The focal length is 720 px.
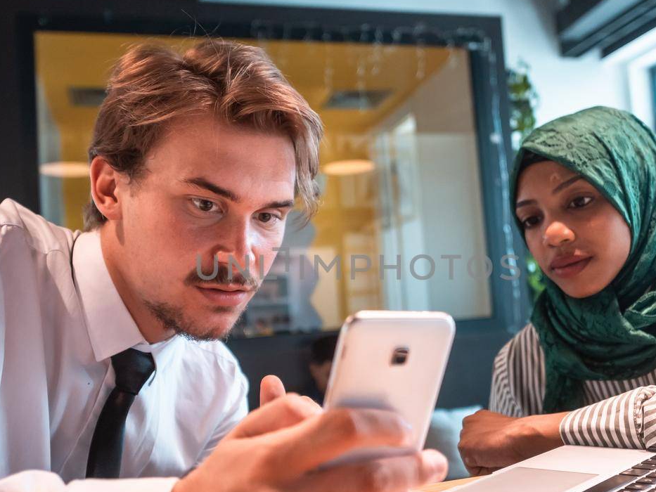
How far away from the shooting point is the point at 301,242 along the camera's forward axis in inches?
140

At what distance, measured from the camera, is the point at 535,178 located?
1570mm

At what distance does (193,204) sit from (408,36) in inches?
108

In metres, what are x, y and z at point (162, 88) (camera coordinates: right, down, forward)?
(-0.31, -0.29, 1.34)

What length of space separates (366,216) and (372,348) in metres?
3.21

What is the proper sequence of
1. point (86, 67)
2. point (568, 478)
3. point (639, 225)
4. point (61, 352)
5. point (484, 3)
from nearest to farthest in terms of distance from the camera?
point (568, 478) → point (61, 352) → point (639, 225) → point (86, 67) → point (484, 3)

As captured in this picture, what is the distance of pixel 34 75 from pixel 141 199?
7.33 ft

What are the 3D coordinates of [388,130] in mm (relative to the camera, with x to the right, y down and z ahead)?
(318, -603, 3749)

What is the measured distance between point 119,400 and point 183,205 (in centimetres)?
34

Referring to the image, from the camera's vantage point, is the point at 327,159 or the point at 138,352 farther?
the point at 327,159

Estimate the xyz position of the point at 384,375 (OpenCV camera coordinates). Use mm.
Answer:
(39, 89, 488)

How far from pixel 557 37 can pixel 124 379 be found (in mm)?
5154

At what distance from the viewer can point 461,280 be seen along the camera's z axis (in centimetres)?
364

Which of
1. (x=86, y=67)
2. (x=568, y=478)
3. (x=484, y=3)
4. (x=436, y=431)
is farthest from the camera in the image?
(x=484, y=3)

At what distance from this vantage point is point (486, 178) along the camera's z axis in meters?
3.67

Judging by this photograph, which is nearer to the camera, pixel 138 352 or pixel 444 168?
pixel 138 352

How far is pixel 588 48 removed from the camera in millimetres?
5330

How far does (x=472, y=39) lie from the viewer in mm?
3762

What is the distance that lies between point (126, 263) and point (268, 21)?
2536 mm

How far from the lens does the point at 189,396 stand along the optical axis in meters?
1.35

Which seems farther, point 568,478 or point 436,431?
point 436,431

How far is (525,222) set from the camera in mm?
1643

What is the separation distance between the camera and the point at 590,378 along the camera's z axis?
147 cm
